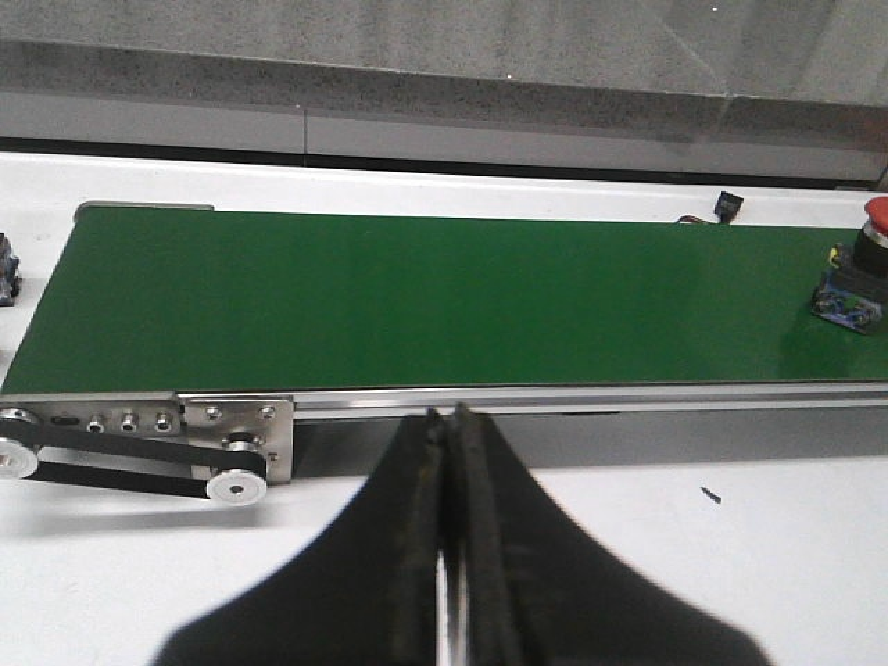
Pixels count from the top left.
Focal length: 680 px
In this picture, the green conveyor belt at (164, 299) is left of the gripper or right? Left.
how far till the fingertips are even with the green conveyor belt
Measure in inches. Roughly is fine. About 10in.
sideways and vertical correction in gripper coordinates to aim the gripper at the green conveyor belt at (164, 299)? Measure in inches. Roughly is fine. 6in left, 2in down.
